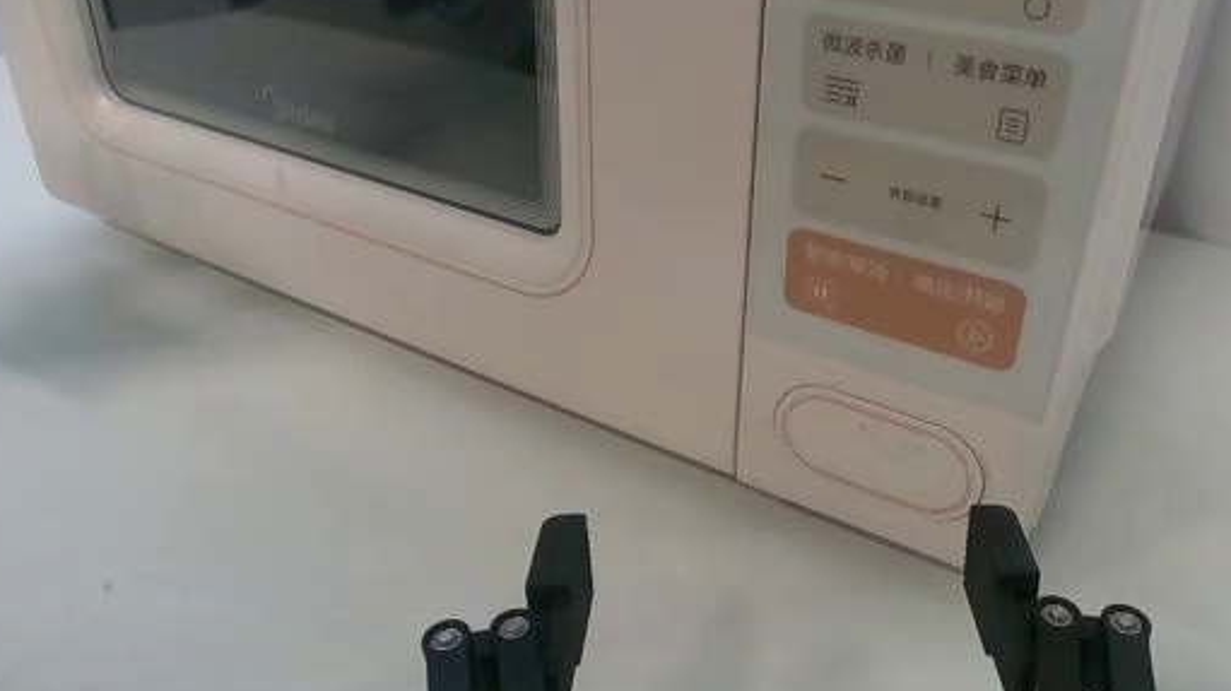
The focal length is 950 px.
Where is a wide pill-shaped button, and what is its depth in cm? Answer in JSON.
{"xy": [878, 446], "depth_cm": 24.8}
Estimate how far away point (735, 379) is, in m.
0.264
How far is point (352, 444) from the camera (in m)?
0.307
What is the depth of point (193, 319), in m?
0.371
